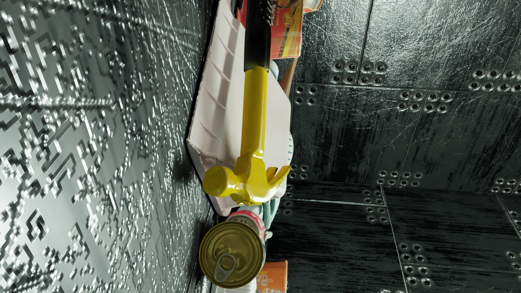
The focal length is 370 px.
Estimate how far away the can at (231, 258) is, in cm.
47.9
